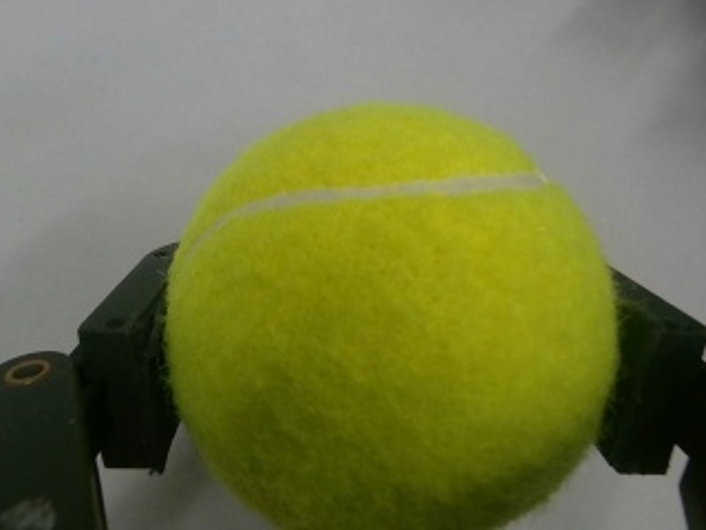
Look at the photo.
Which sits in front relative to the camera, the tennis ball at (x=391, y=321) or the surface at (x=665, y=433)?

the tennis ball at (x=391, y=321)

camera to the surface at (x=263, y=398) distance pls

49 mm

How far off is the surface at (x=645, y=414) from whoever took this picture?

78 mm

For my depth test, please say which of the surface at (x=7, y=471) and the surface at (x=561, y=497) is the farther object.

the surface at (x=561, y=497)

